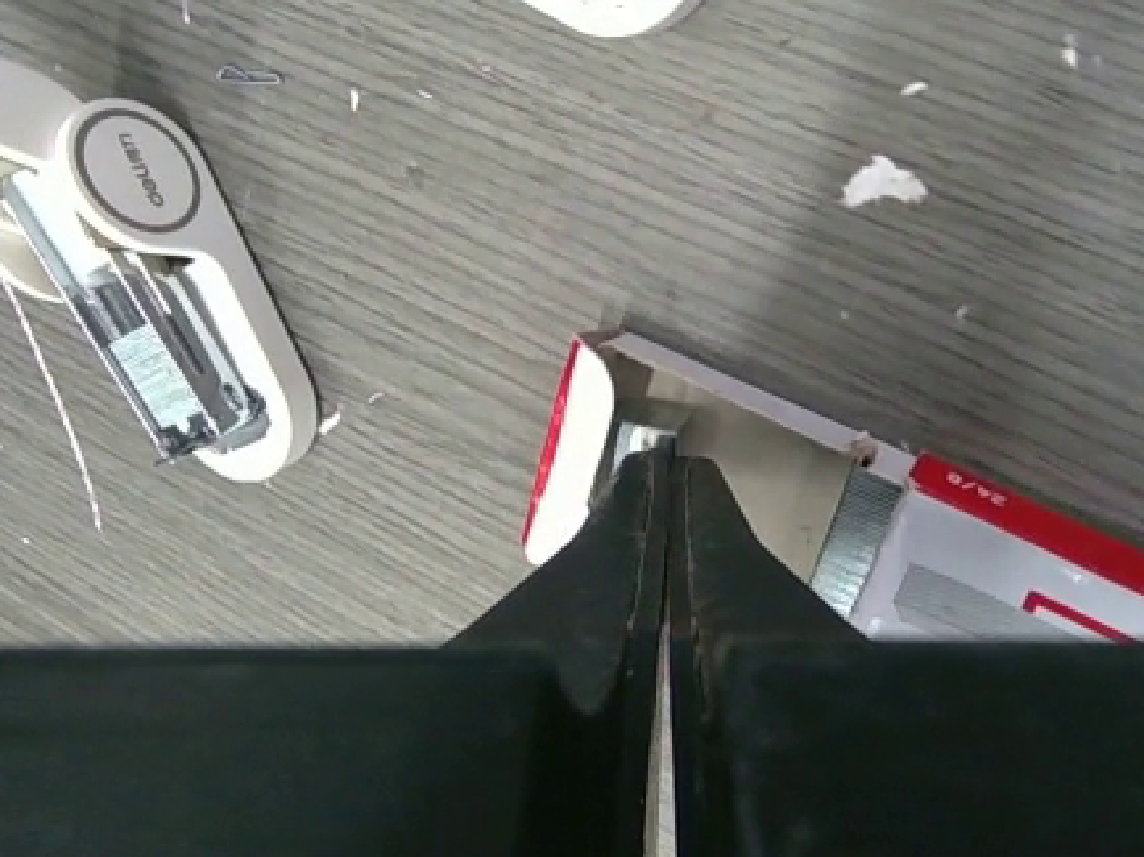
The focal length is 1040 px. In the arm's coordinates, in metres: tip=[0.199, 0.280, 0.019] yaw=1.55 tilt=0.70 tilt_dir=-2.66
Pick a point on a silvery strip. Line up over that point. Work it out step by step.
Silvery strip: pixel (855, 541)
Where the gripper would land: (692, 457)
Gap right in the picture ≈ 0.027 m
Gap up in the picture ≈ -0.004 m
Picture right, in the arm's axes = (cos(yaw), sin(yaw)) = (cos(1.55), sin(1.55)) = (0.021, 1.000)
Picture up, in the arm's axes = (-sin(yaw), cos(yaw)) = (-1.000, 0.021)
Move = gap right × picture right + gap up × picture up = 0.027 × (0.021, 1.000) + (-0.004) × (-1.000, 0.021) = (0.005, 0.027) m
Target = tip + move = (0.199, 0.280) + (0.005, 0.027) = (0.204, 0.307) m
Length of the move = √(0.005² + 0.027²) = 0.027 m
Lined up to begin with (within 0.02 m)? 0.027 ≥ 0.02, so no
